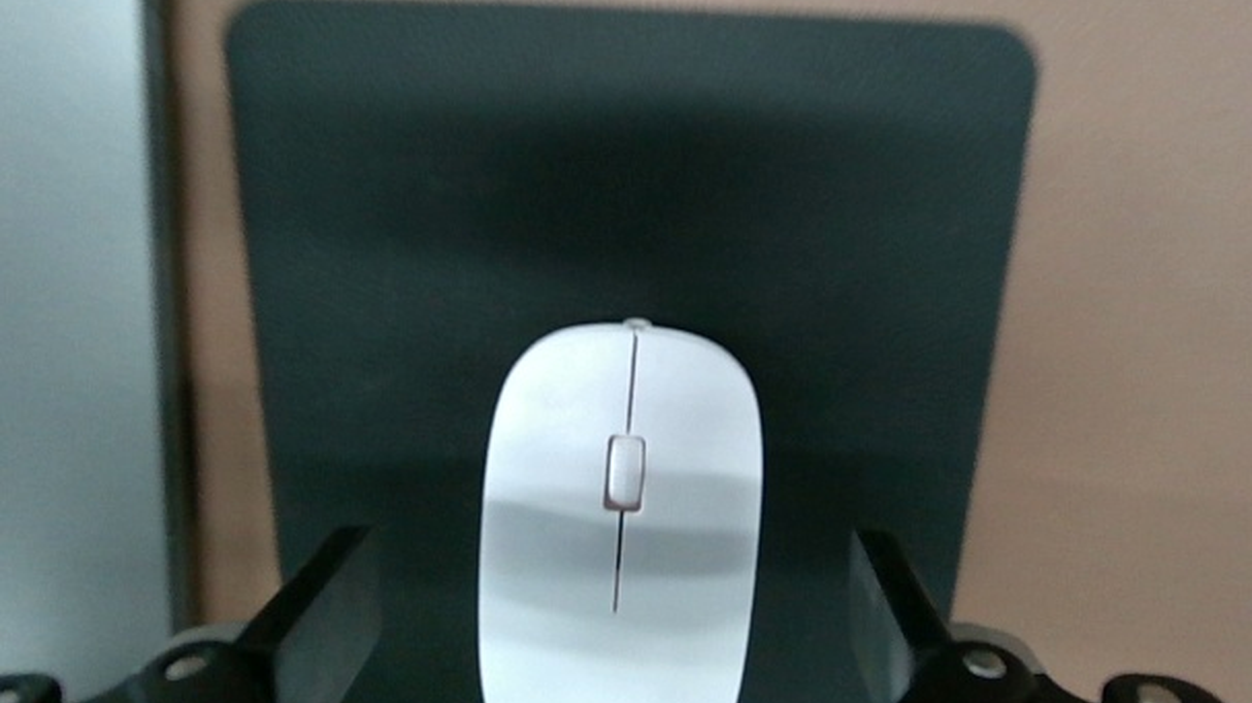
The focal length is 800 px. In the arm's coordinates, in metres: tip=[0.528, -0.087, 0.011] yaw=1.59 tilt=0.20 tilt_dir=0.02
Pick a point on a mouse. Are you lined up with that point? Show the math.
Mouse: at (621, 489)
Going straight down, the gripper lands at: (616, 541)
Gap right in the picture ≈ 0.001 m
Gap up in the picture ≈ 0.011 m
Picture right, in the arm's axes = (cos(yaw), sin(yaw)) = (cos(1.59), sin(1.59)) = (-0.019, 1.000)
Picture up, in the arm's axes = (-sin(yaw), cos(yaw)) = (-1.000, -0.019)
Move = gap right * picture right + gap up * picture up = 0.001 * (-0.019, 1.000) + 0.011 * (-1.000, -0.019) = (-0.011, 0.001) m
Target = tip + move = (0.528, -0.087) + (-0.011, 0.001) = (0.517, -0.086) m
Distance to move = sqrt((-0.011)^2 + 0.001^2) = 0.011 m
Lined up (within 0.02 m)? 0.011 < 0.02, so yes
